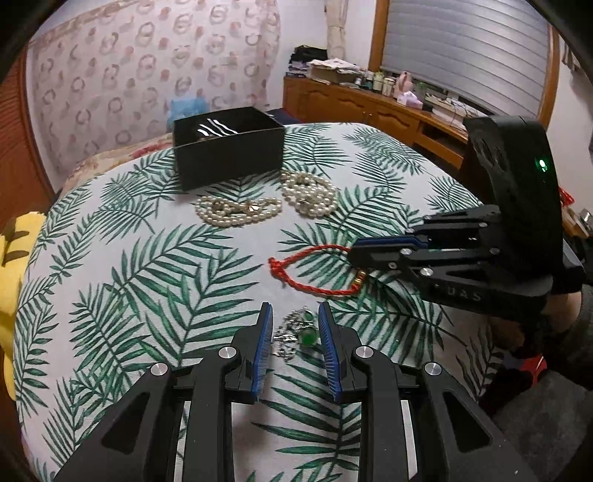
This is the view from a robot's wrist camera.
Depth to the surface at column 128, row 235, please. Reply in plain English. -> Relative to the camera, the surface at column 128, row 235 sits at a depth of 0.183 m.
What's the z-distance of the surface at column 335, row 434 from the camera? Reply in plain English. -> The z-distance from the camera to the surface at column 335, row 434 is 0.097 m.
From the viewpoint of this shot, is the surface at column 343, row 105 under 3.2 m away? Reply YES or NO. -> YES
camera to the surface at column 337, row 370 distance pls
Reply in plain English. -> The surface at column 337, row 370 is at a depth of 0.071 m.
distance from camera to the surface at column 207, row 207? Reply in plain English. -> The z-distance from the camera to the surface at column 207, row 207 is 0.209 m.
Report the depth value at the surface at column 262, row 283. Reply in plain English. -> The surface at column 262, row 283 lies at roughly 0.164 m from the camera.
